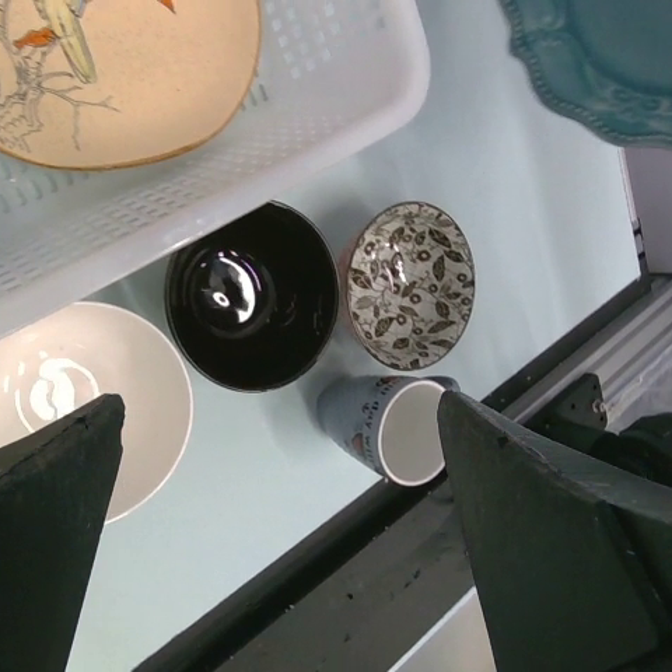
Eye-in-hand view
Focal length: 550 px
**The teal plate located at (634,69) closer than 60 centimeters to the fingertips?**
Yes

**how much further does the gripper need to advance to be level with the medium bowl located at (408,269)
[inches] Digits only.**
9.2

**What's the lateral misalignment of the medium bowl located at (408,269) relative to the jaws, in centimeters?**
right by 9.8

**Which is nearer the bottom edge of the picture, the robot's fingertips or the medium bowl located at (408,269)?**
The robot's fingertips

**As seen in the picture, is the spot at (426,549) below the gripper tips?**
Yes

